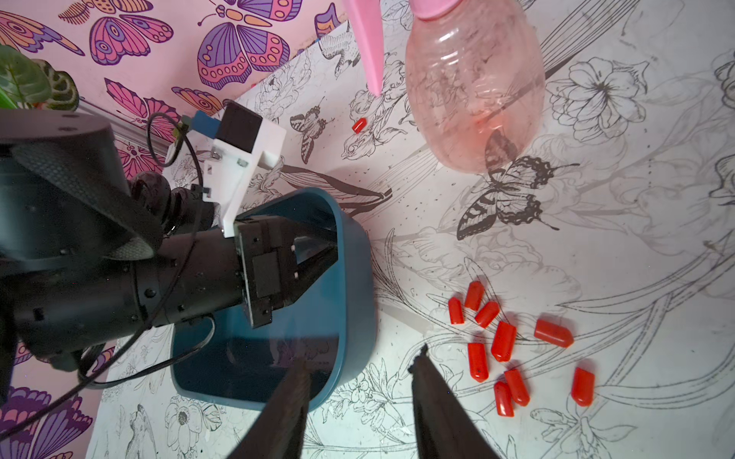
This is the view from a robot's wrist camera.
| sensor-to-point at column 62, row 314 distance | 13.0 cm |
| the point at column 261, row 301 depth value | 17.2 cm |
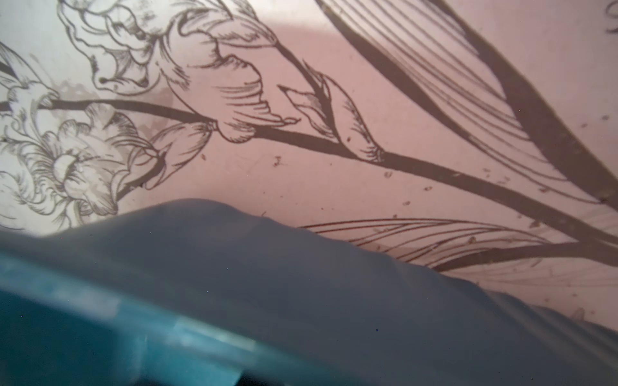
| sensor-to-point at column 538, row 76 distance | 7.3 cm |
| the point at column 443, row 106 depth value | 7.8 cm |
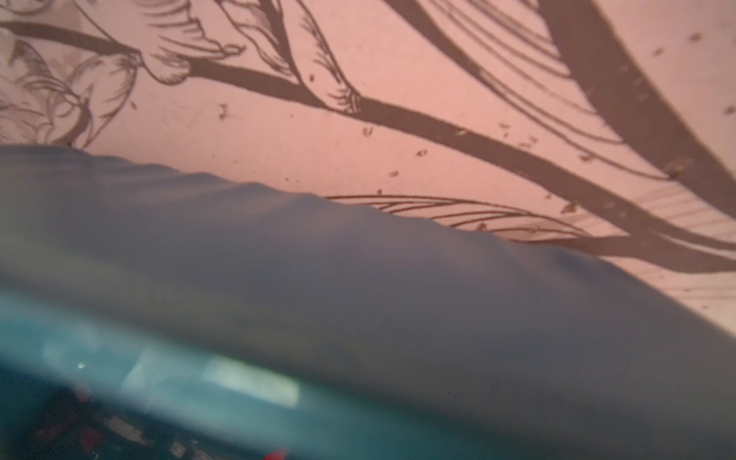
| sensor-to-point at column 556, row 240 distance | 7.3 cm |
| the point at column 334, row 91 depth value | 7.0 cm |
